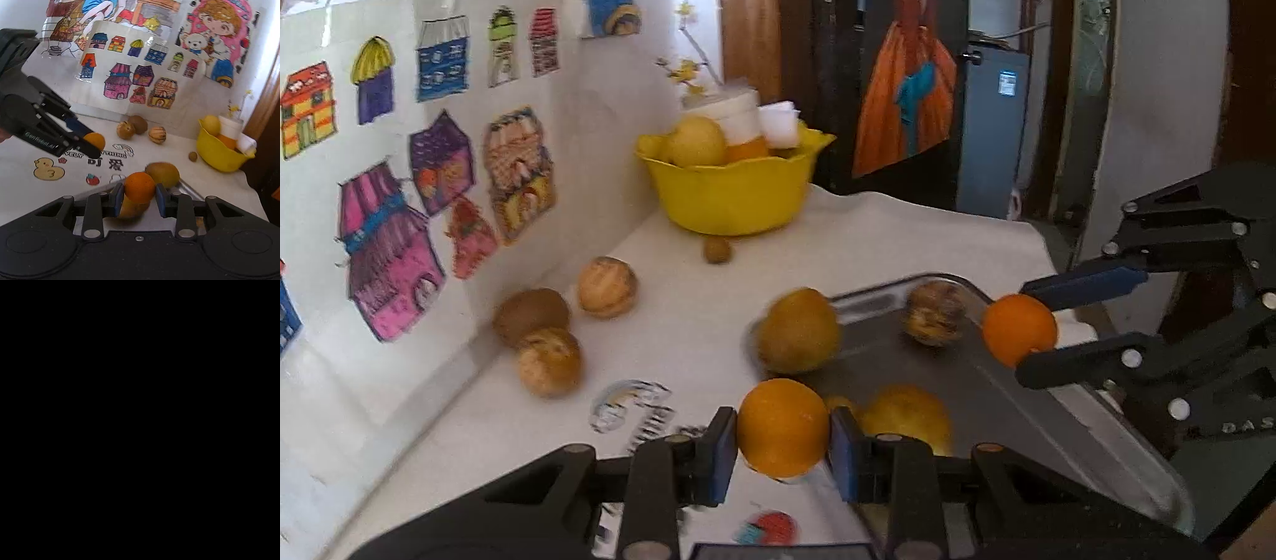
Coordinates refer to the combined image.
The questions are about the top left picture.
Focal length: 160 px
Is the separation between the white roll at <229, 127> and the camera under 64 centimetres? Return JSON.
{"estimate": true}

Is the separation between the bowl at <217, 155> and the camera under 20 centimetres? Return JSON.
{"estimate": false}

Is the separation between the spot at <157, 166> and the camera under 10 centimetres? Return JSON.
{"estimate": false}

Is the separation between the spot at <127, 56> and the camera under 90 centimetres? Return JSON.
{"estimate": true}

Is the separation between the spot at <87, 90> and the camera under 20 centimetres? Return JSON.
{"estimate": false}

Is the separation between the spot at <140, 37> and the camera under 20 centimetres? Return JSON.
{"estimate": false}

